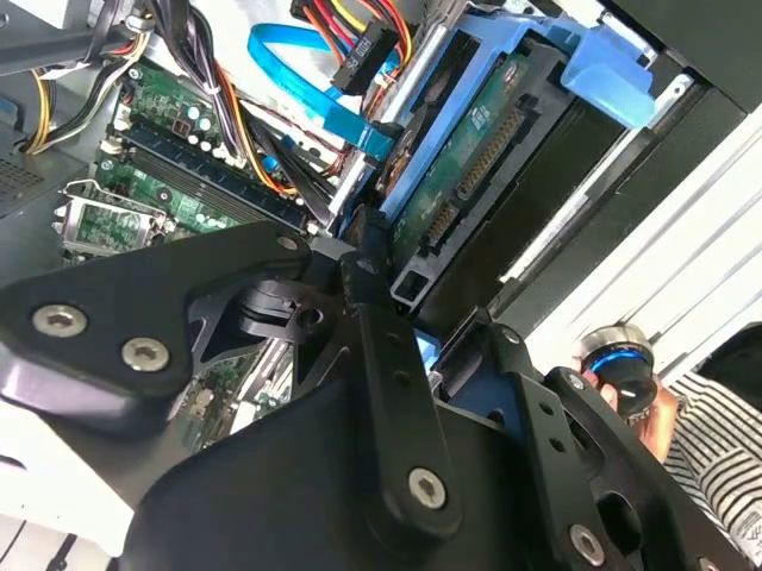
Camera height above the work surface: 0.34 metres
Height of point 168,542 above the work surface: 0.31 metres
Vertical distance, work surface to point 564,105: 0.23 metres
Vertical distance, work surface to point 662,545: 0.30 metres
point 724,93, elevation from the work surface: 0.17 metres
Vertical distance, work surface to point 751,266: 0.00 metres
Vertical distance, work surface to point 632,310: 0.00 metres
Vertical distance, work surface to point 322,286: 0.24 metres
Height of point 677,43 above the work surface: 0.17 metres
